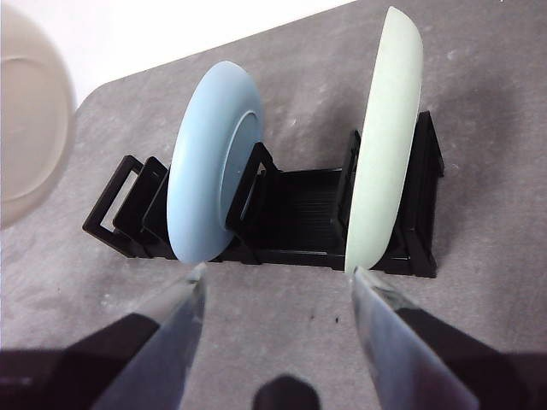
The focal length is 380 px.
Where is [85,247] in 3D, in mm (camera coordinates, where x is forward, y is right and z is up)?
(591, -297, -66)

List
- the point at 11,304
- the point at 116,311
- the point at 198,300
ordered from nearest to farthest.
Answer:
the point at 198,300, the point at 116,311, the point at 11,304

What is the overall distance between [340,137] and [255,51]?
31.6 centimetres

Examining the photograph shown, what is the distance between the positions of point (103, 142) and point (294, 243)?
0.545 m

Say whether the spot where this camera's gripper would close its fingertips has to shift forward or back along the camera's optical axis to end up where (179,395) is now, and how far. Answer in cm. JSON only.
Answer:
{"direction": "back", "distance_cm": 2.6}

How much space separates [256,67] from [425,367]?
0.643 m

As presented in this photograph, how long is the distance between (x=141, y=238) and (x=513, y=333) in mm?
407

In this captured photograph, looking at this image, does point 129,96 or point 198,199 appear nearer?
point 198,199

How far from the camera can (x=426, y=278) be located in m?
0.327

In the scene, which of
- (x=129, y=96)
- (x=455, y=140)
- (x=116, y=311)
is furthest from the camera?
(x=129, y=96)

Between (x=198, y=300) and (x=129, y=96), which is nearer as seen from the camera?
(x=198, y=300)

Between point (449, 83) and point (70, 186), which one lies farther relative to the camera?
point (70, 186)

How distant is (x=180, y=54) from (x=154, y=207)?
505 millimetres

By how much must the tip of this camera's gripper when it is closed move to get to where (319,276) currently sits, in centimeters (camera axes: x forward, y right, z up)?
(24.2, 3.8, -4.5)

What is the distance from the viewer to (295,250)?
38.0 cm

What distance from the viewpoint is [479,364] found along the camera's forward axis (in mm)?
66

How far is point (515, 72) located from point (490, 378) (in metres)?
0.434

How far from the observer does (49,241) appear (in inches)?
25.62

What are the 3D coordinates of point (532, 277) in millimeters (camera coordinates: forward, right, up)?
(291, 189, -55)

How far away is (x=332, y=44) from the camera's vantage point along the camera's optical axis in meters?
0.594

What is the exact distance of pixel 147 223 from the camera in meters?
0.431

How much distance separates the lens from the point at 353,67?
1.769 feet

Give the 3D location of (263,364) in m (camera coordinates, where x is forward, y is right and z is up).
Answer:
(0.349, -0.015, -0.145)

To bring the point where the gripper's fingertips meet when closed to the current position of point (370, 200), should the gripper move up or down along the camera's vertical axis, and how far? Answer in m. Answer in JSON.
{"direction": "up", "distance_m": 0.028}

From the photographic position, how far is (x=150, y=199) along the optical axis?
50.8 cm

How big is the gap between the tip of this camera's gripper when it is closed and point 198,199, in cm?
18.2

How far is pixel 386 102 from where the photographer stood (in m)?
0.211
